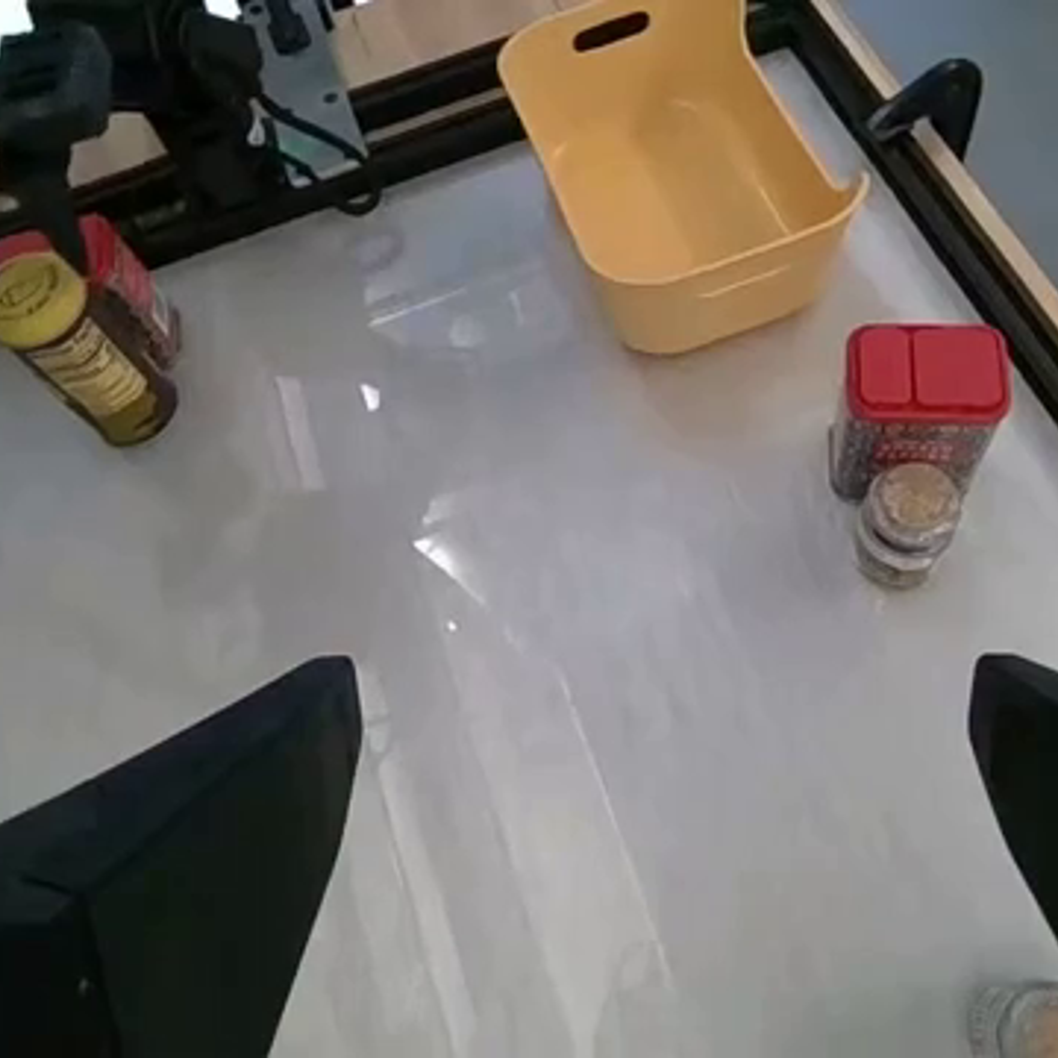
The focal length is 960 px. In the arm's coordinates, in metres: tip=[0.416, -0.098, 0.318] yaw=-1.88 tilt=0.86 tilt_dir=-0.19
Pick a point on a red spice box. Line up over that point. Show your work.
Red spice box: at (930, 371)
Spot straight below the gripper: (703, 943)
Error right in the picture ≈ 0.108 m
Error up in the picture ≈ 0.215 m
Picture right, in the arm's axes = (cos(yaw), sin(yaw)) = (cos(-1.88), sin(-1.88)) = (-0.304, -0.953)
Picture up, in the arm's axes = (-sin(yaw), cos(yaw)) = (0.953, -0.304)
Move = error right × picture right + error up × picture up = 0.108 × (-0.304, -0.953) + 0.215 × (0.953, -0.304) = (0.172, -0.168) m
New position = tip + move = (0.416, -0.098) + (0.172, -0.168) = (0.588, -0.266) m
Length of the move = √(0.172² + (-0.168)²) = 0.240 m
Lined up already (within 0.02 m)? 0.240 ≥ 0.02, so no
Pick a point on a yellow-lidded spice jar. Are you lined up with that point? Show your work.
Yellow-lidded spice jar: at (60, 321)
Spot straight below the gripper: (703, 943)
Error right in the picture ≈ -0.291 m
Error up in the picture ≈ 0.266 m
Picture right, in the arm's axes = (cos(yaw), sin(yaw)) = (cos(-1.88), sin(-1.88)) = (-0.304, -0.953)
Picture up, in the arm's axes = (-sin(yaw), cos(yaw)) = (0.953, -0.304)
Move = error right × picture right + error up × picture up = -0.291 × (-0.304, -0.953) + 0.266 × (0.953, -0.304) = (0.342, 0.196) m
New position = tip + move = (0.416, -0.098) + (0.342, 0.196) = (0.758, 0.098) m
Length of the move = √(0.342² + 0.196²) = 0.394 m
Lined up (within 0.02 m)? 0.394 ≥ 0.02, so no
